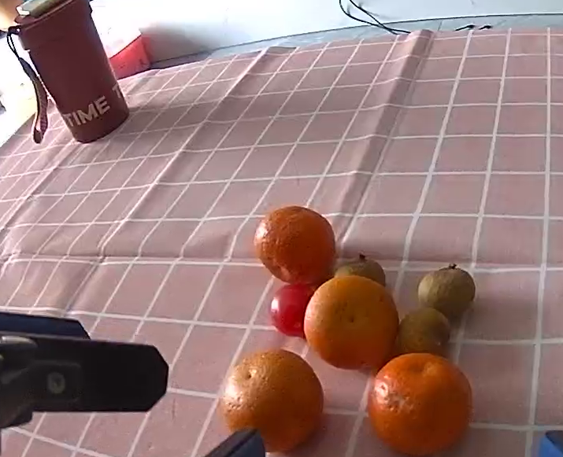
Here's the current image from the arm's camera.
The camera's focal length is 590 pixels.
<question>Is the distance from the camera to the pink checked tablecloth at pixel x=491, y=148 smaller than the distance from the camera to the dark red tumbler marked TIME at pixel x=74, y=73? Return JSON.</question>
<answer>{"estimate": true}</answer>
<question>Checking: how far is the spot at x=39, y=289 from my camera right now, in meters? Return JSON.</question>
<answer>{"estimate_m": 0.433}</answer>
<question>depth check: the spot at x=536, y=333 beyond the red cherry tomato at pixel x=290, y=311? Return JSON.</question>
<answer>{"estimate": false}</answer>
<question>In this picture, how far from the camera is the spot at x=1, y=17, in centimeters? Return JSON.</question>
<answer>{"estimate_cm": 218.7}</answer>
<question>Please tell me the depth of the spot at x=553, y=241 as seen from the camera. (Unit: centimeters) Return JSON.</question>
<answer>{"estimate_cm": 30.2}</answer>
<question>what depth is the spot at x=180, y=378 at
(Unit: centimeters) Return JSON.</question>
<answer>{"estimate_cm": 31.5}</answer>
